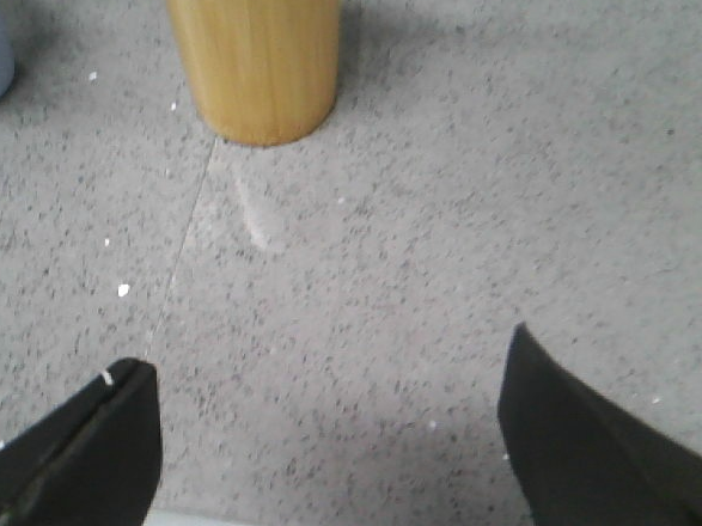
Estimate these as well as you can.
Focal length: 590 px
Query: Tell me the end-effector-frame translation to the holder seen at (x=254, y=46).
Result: left 3.0 centimetres, then up 5.8 centimetres, then forward 16.6 centimetres
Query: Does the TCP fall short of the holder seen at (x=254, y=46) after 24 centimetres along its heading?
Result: no
